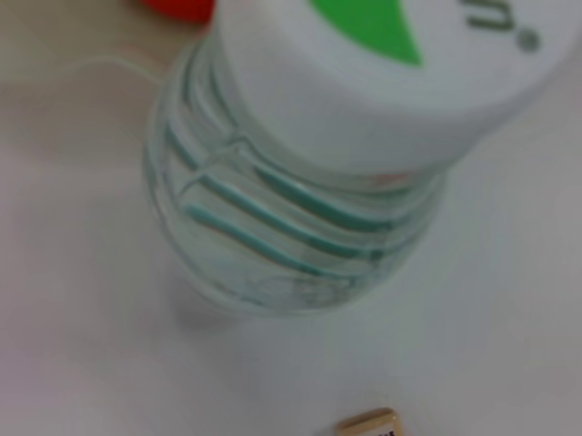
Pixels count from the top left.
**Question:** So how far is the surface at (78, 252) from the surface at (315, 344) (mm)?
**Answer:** Roughly 95 millimetres.

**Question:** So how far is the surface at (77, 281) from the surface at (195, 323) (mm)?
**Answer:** Roughly 46 millimetres.

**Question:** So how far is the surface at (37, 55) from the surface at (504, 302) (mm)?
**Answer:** Roughly 208 millimetres.

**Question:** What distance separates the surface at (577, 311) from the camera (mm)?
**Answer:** Looks like 229 millimetres.

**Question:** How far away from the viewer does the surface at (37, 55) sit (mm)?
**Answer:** It's about 216 millimetres away.

